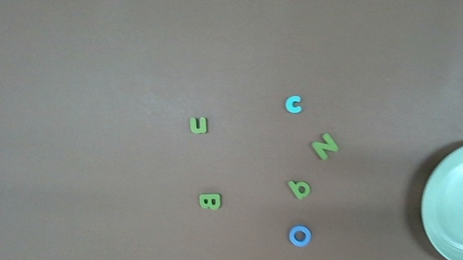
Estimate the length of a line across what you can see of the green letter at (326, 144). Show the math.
True span ~ 3.2 cm
Edges: (316, 153), (333, 140)
Span in pixels = sqrt((333 - 316)**2 + (153 - 140)**2) = 21 px
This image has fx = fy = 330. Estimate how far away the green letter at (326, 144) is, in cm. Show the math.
Depth = focal length * true span / span in pixels = 330 * 3.2 / 21 = 50.3 cm
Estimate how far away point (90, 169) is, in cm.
50.9
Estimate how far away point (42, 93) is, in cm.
49.5
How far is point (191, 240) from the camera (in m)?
0.522
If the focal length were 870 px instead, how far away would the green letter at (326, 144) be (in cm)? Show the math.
Depth = focal length * true span / span in pixels = 870 * 3.2 / 21 = 132.6 cm
